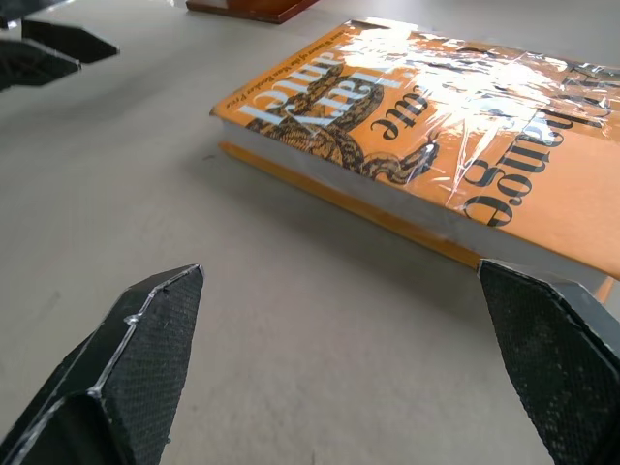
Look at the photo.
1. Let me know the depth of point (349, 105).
0.211 m
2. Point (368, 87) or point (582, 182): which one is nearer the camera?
Point (582, 182)
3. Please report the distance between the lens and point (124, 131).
0.289 m
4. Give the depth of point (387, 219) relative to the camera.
0.180 m
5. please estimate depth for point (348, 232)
0.191 m
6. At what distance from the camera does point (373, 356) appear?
0.150 m
